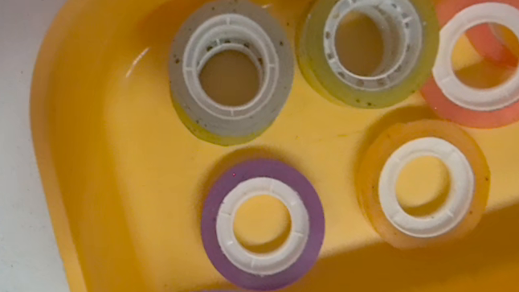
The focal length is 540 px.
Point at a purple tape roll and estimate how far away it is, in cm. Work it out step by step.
Pixel: (260, 178)
Edges: (201, 224), (324, 224)
Size in pixels = 324 − 201 = 123 px
Actual size ≈ 5.3 cm
Distance from the camera = focal length × actual size / size in pixels = 540 × 5.3 / 123 = 23.3 cm
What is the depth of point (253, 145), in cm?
23.6
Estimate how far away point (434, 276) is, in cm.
23.8
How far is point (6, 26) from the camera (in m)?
0.234
